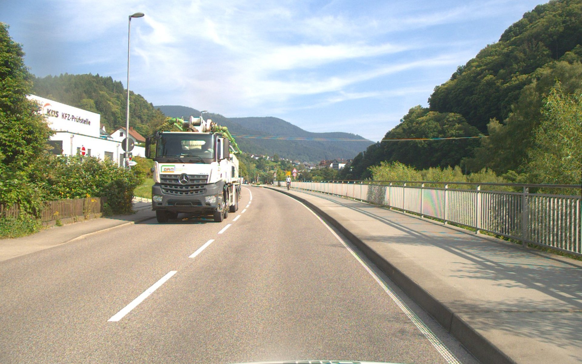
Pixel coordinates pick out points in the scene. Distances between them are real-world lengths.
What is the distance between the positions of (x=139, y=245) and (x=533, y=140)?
9065 mm

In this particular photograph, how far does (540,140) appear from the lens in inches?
395

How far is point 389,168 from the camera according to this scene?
76.0 feet

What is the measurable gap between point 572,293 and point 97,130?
4795 cm

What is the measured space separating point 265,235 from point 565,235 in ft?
24.9

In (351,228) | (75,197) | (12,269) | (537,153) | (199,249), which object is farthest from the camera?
(75,197)

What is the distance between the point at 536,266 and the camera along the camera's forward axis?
7.57 meters

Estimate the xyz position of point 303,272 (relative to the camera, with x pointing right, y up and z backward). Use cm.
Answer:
(14, -149, -820)

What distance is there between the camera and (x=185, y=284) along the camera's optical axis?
23.9ft

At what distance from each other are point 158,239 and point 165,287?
19.8ft

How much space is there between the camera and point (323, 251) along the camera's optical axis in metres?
10.8

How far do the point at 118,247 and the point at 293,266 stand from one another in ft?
15.4

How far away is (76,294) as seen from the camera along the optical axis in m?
6.63

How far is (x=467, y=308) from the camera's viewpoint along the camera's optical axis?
512 centimetres

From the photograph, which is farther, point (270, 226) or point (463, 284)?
point (270, 226)

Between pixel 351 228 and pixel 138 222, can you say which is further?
pixel 138 222

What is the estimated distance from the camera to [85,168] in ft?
68.2

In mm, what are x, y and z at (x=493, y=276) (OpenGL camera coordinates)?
(2747, -1288, -6816)

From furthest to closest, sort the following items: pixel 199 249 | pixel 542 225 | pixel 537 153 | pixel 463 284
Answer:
pixel 199 249, pixel 537 153, pixel 542 225, pixel 463 284

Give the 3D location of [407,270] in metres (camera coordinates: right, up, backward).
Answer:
(1.67, -1.30, -7.32)

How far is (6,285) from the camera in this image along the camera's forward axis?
7.28 metres

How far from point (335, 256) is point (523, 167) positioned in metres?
4.38

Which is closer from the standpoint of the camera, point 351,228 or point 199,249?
point 199,249
